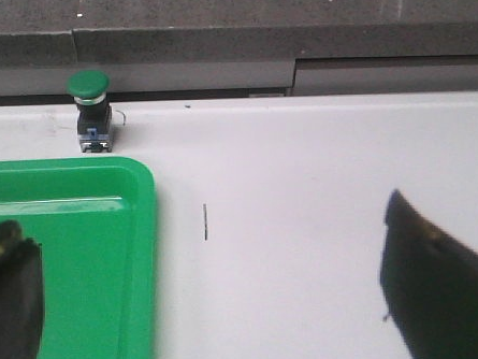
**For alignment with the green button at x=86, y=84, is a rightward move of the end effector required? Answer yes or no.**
No.

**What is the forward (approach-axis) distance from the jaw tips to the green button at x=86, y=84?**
36.0 cm in the pointing direction.

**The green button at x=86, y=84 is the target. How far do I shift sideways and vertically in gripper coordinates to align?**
It's 10.6 cm left and 7.6 cm down in the gripper's frame.

